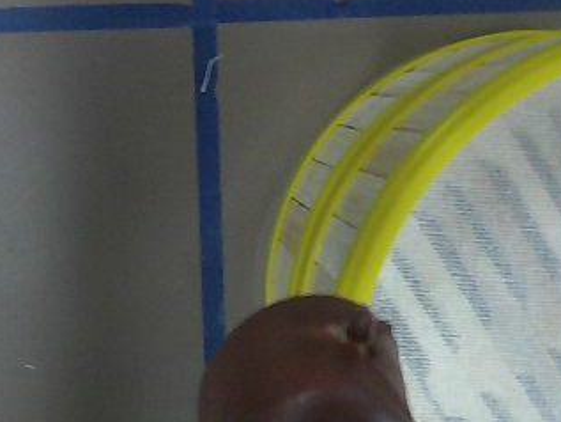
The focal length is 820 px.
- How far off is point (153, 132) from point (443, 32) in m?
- 0.130 m
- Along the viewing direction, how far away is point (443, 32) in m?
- 0.356 m
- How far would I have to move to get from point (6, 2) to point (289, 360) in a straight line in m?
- 0.251 m
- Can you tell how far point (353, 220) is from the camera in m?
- 0.260 m
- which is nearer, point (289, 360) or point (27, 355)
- Point (289, 360)
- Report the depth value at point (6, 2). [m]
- 0.326 m
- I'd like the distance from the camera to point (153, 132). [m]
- 0.343 m
